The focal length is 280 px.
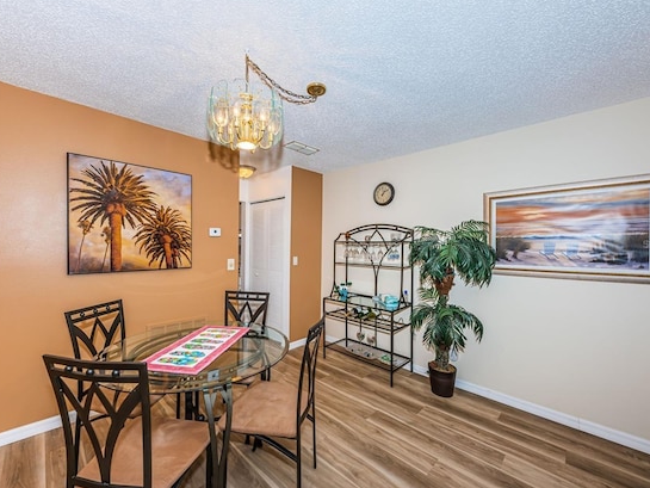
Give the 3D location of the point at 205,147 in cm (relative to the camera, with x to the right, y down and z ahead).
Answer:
(-132, -105, 297)

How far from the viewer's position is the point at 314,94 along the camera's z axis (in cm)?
206

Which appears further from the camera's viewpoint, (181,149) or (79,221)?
(181,149)

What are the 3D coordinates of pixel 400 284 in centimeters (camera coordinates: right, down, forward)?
(91, 50, 354)

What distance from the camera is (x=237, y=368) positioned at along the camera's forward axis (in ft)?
5.36

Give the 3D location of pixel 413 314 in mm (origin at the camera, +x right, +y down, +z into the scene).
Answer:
(924, 753, 3066)

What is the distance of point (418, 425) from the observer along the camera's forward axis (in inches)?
93.6

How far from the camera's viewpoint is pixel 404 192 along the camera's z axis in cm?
353

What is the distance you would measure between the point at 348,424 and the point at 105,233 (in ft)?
8.60

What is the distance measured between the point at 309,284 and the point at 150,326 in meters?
2.18

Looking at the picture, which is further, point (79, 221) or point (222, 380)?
point (79, 221)

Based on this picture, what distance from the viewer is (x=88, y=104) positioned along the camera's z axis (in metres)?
2.18

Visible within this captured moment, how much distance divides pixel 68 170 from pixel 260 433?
2435 mm

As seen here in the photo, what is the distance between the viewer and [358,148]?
3273 mm

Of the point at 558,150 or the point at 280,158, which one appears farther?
the point at 280,158

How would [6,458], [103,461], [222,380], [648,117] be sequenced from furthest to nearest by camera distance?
[648,117]
[6,458]
[222,380]
[103,461]

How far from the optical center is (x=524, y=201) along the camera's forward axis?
107 inches

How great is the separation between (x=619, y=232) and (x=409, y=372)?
229 cm

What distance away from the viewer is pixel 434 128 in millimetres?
2741

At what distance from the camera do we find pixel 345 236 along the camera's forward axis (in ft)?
13.3

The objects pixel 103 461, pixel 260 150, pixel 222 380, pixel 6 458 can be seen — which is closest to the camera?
pixel 103 461

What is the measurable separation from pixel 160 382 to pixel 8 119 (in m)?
2.21

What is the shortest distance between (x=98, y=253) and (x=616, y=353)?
424cm
